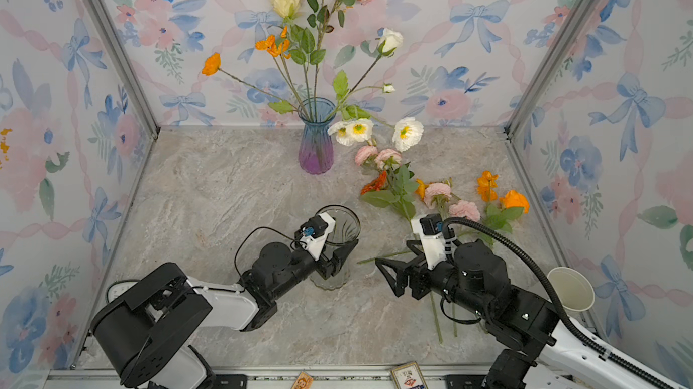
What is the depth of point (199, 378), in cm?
63.2
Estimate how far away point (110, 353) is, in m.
0.454
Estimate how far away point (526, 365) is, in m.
0.657
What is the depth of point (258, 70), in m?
1.088
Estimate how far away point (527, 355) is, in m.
0.552
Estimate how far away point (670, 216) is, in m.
0.713
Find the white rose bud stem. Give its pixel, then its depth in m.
(390, 40), 0.836 m
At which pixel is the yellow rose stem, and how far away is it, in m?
(287, 4), 0.892 m
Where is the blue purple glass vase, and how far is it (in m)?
(316, 146), 1.051 m
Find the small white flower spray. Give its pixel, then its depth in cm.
(357, 124), 68.4 cm
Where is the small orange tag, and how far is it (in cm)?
(301, 385), 75.9 cm
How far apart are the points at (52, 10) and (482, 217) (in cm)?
112.5
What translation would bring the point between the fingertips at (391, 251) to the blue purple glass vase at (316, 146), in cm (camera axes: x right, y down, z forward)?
-14.7, -22.8, 29.5
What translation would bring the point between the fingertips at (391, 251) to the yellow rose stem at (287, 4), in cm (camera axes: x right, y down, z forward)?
-21.9, -55.8, 13.6
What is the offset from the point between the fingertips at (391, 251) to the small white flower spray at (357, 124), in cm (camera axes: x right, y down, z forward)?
-7.8, -24.9, -7.2
